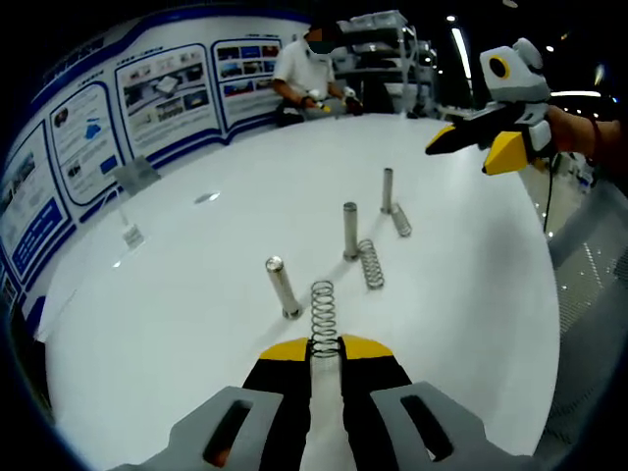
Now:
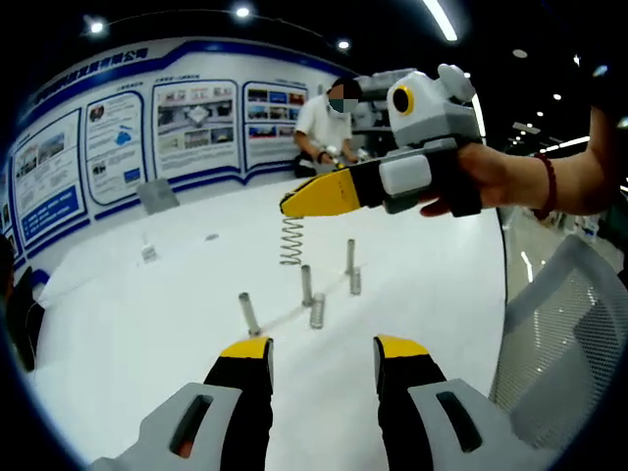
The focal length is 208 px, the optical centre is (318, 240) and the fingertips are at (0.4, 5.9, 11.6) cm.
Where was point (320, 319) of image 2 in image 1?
[379, 275]
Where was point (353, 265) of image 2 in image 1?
[391, 200]
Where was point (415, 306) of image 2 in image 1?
[475, 244]
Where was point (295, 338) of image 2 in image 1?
[354, 306]
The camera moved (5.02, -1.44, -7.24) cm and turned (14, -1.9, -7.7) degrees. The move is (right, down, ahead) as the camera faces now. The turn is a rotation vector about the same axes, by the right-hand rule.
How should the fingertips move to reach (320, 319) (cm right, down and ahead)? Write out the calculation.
Match in image 1: (379, 275)
Lens distortion: small
With the camera's turn undone = (379, 275) rotated by (-14, 1.9, 7.7) degrees = (383, 341)
Parallax in x = 383 - 320 = 63 px
Pixels from centre = 383 - 318 = 65 px
Depth = (focal length * move right - pixels from centre * move ahead) / parallax = (208 * 5.02 - 65 * (-7.24)) / 63 = (1044.16 - (-470.6)) / 63 = 1514.76 / 63 = 24.0 cm
Right of the camera ≈ 0.2 cm
Down from the camera ≈ 9.6 cm
Offset = (right, down, depth) - fingertips = (0.2, 9.6, 24.0) - (0.4, 5.9, 11.6) = (-0.2, 3.7, 12.4) cm
Between the fingers? no
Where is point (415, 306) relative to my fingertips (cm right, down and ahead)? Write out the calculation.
Match in image 1: (475, 244)
Lens distortion: too large to triangulate
Estimated depth ≈ 25.3 cm
Right of the camera ≈ 13.2 cm
Down from the camera ≈ 9.0 cm
Offset = (right, down, depth) - fingertips = (13.2, 9.0, 25.3) - (0.4, 5.9, 11.6) = (12.8, 3.1, 13.7) cm
Between the fingers? no
